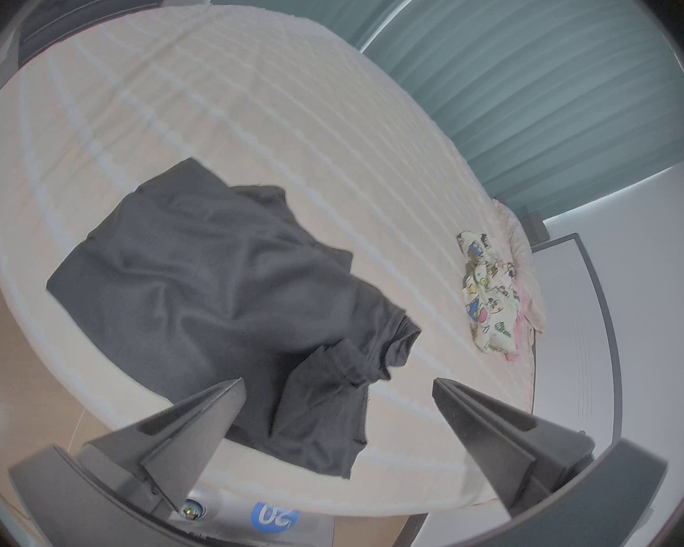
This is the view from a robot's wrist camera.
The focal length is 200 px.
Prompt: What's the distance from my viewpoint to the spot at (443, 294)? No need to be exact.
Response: It's about 37 cm away.

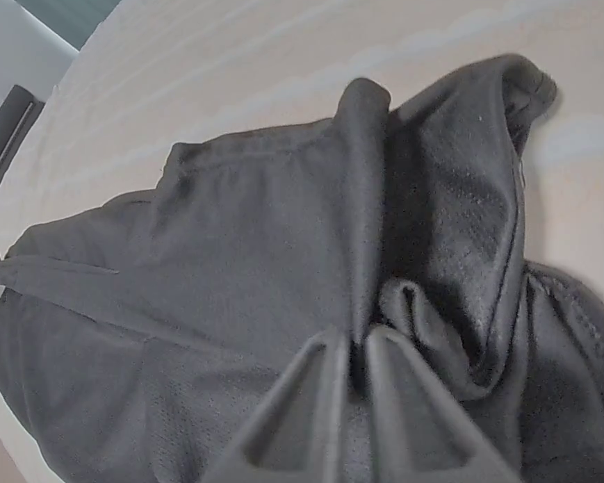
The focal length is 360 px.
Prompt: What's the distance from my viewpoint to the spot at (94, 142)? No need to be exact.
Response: It's about 42 cm away.

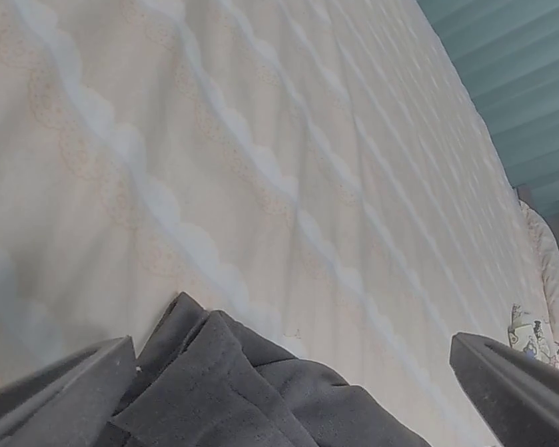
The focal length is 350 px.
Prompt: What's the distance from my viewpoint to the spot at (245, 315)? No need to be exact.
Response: It's about 18 cm away.

